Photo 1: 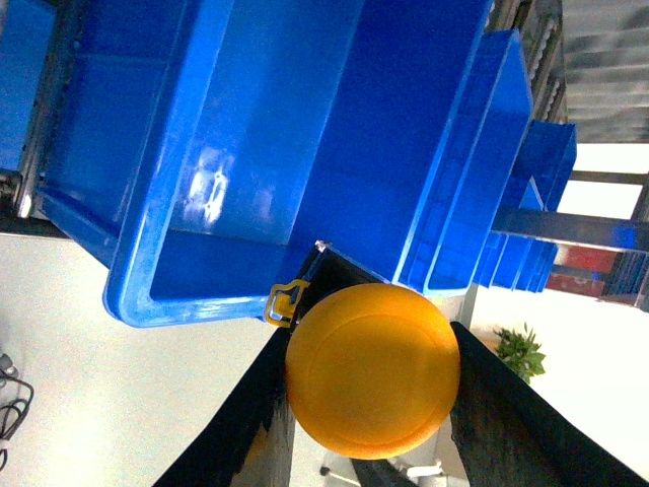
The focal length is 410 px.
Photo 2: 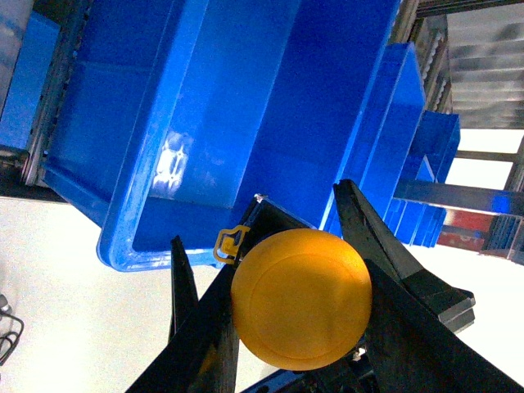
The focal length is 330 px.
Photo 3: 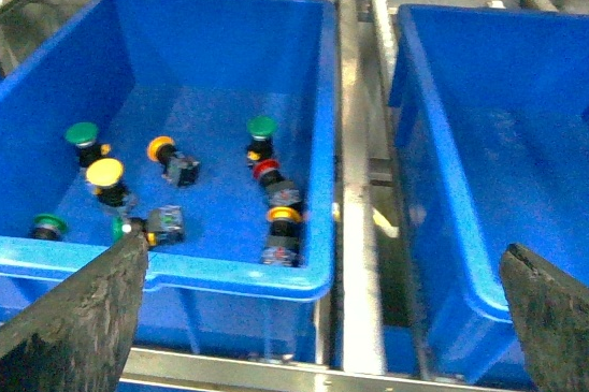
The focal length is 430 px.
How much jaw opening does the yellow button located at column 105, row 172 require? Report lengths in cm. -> 4.1 centimeters
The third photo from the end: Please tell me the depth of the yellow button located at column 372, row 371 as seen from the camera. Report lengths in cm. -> 8.0 centimeters
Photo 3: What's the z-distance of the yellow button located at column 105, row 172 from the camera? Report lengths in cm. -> 48.5 centimeters
